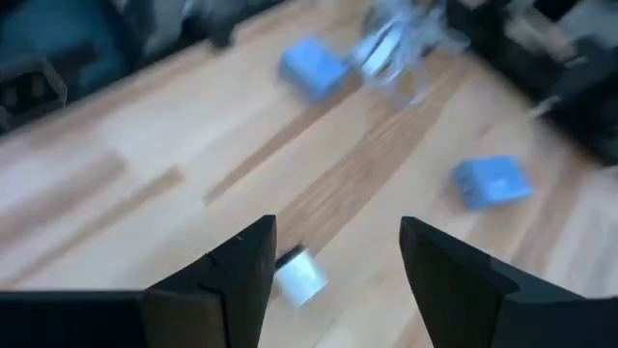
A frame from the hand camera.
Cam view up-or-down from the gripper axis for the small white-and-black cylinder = down
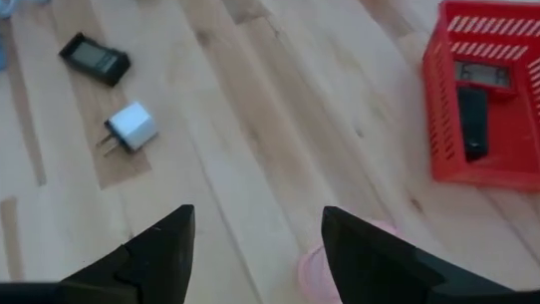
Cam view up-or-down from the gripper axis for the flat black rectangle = up
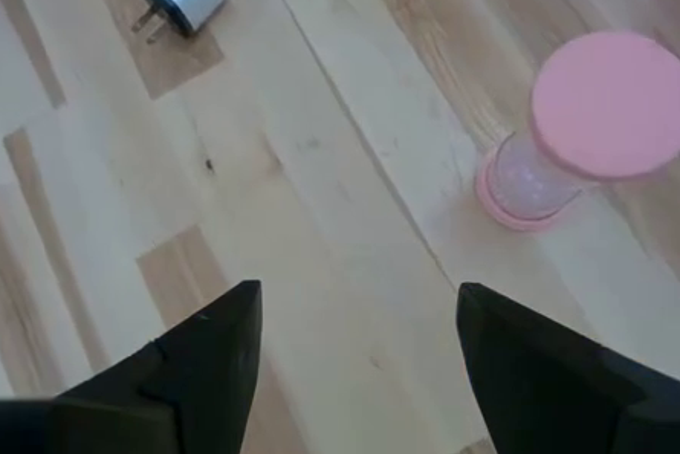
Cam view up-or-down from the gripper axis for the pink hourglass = up
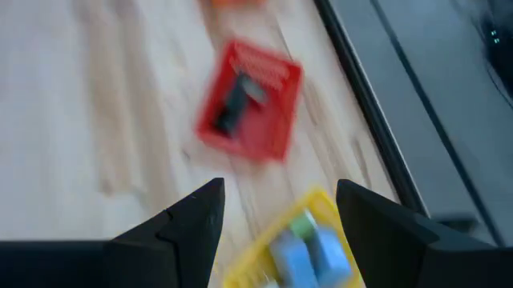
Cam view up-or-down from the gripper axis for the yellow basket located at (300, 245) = down
